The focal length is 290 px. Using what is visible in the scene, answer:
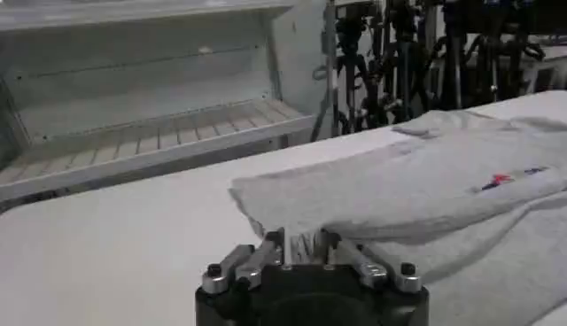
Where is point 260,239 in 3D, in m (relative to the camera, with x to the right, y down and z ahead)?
(-0.027, 0.082, 0.329)

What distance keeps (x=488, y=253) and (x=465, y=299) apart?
0.065 m

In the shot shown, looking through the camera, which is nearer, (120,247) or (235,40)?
(120,247)

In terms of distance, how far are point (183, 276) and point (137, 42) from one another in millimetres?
1010

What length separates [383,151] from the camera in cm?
48.9

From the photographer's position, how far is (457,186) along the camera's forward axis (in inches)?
14.90

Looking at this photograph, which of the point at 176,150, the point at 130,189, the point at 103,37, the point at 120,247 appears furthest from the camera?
the point at 103,37

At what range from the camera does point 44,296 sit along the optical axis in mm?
284

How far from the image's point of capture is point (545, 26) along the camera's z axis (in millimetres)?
1413

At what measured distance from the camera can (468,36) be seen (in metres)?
1.430

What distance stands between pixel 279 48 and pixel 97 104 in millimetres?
708

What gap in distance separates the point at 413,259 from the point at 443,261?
0.025 metres

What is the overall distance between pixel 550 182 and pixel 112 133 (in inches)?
46.02

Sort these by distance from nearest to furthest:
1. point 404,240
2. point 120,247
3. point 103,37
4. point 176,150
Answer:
1. point 404,240
2. point 120,247
3. point 176,150
4. point 103,37

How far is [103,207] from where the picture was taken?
0.428 metres

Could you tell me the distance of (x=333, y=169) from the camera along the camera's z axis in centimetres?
45.3

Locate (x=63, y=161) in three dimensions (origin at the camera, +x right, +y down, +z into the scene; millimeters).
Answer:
(-631, -15, 828)

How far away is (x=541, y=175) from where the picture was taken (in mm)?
373

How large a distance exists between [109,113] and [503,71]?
1690mm

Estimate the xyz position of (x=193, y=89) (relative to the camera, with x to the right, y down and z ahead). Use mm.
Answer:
(-357, -303, 1149)

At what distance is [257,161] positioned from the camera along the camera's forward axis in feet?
1.716

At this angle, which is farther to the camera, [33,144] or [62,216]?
[33,144]

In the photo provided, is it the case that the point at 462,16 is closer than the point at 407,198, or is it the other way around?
the point at 407,198
